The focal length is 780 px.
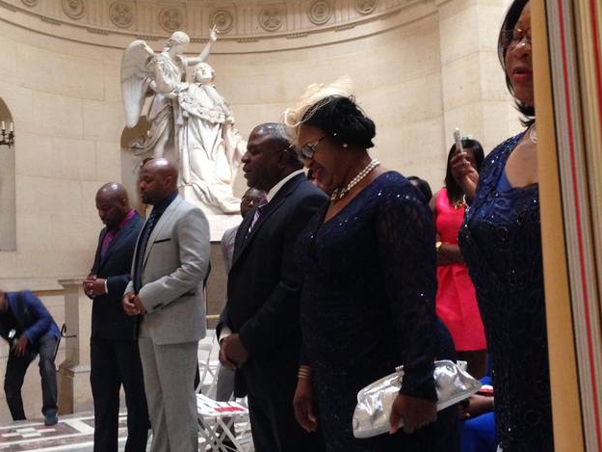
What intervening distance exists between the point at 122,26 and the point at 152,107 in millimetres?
3854

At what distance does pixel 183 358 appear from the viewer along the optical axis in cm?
404

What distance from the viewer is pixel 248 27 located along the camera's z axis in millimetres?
14187

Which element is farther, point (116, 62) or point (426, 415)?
point (116, 62)

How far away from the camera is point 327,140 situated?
7.69 feet

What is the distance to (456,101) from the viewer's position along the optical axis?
11.8 m

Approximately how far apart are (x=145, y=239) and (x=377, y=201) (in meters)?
2.45

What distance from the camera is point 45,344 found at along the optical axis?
7515 mm

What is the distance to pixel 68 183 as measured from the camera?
12.5m

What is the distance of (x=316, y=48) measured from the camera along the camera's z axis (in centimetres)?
1398

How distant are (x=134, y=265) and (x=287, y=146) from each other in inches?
61.2

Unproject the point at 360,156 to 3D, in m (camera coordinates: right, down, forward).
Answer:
(0.18, -0.21, 2.34)

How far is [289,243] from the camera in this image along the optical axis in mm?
2940

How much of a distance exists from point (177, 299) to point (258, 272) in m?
1.17

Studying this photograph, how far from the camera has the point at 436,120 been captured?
12.6m

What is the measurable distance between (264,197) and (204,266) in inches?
40.8

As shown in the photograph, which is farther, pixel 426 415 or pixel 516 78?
pixel 426 415

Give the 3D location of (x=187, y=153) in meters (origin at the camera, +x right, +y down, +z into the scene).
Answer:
(-1.46, -0.93, 9.95)

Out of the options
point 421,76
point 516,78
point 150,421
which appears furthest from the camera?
point 421,76

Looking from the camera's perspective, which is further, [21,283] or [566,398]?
[21,283]

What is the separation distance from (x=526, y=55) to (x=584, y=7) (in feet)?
1.60

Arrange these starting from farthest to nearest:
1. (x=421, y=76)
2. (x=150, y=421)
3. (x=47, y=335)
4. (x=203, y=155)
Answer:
(x=421, y=76)
(x=203, y=155)
(x=47, y=335)
(x=150, y=421)

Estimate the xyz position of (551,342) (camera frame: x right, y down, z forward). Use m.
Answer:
(0.29, 0.14, 0.92)
